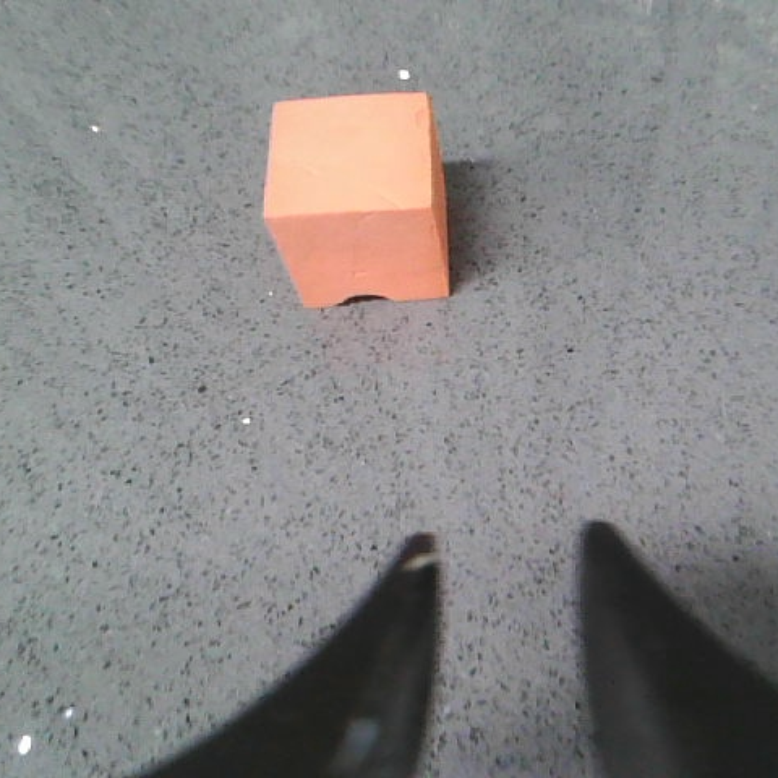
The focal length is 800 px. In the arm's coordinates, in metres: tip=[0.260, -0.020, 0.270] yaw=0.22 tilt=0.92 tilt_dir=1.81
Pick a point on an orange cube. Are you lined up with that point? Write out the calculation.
Orange cube: at (354, 209)
Where the gripper would land if lowered straight down: (543, 743)
Error right in the picture ≈ -0.062 m
Error up in the picture ≈ 0.168 m
Picture right, in the arm's axes = (cos(yaw), sin(yaw)) = (cos(0.22), sin(0.22)) = (0.976, 0.218)
Picture up, in the arm's axes = (-sin(yaw), cos(yaw)) = (-0.218, 0.976)
Move = error right × picture right + error up × picture up = -0.062 × (0.976, 0.218) + 0.168 × (-0.218, 0.976) = (-0.097, 0.150) m
Goal = tip + move = (0.260, -0.020) + (-0.097, 0.150) = (0.163, 0.130) m
Length of the move = √((-0.097)² + 0.150²) = 0.179 m
Lined up (within 0.02 m)? 0.179 ≥ 0.02, so no
